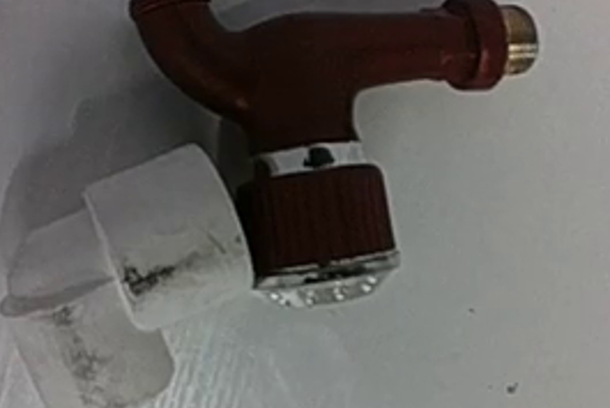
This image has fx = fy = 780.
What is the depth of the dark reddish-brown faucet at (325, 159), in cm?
19.2
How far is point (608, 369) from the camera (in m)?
0.262
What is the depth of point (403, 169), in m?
0.225
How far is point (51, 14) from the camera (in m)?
0.185
